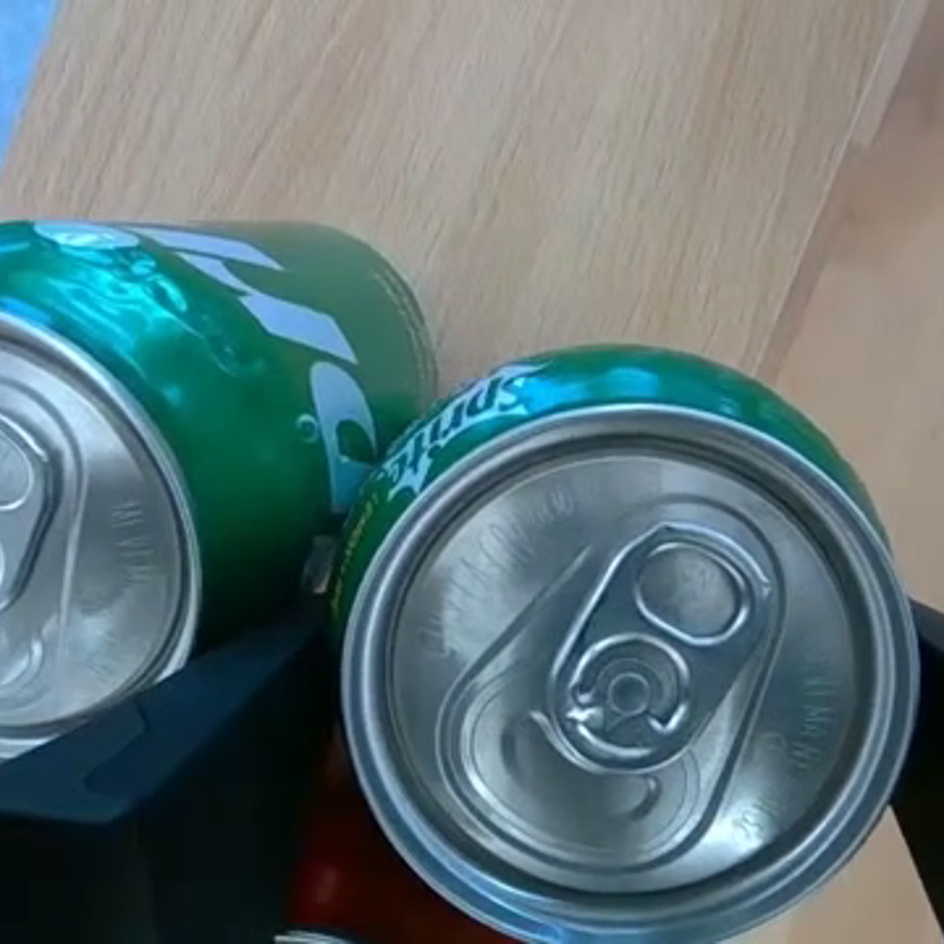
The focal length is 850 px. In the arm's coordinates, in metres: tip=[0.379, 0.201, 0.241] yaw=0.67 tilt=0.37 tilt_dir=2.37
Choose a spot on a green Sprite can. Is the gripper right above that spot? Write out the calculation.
Green Sprite can: pixel (622, 607)
Going straight down, the gripper lands at: (576, 628)
Gap right in the picture ≈ 0.004 m
Gap up in the picture ≈ 0.006 m
Picture right, in the arm's axes = (cos(yaw), sin(yaw)) = (cos(0.67), sin(0.67)) = (0.784, 0.621)
Picture up, in the arm's axes = (-sin(yaw), cos(yaw)) = (-0.621, 0.784)
Move = gap right × picture right + gap up × picture up = 0.004 × (0.784, 0.621) + 0.006 × (-0.621, 0.784) = (-0.001, 0.007) m
Goal = tip + move = (0.379, 0.201) + (-0.001, 0.007) = (0.378, 0.208) m
Length of the move = √((-0.001)² + 0.007²) = 0.007 m
Lined up (within 0.02 m)? 0.007 < 0.02, so yes
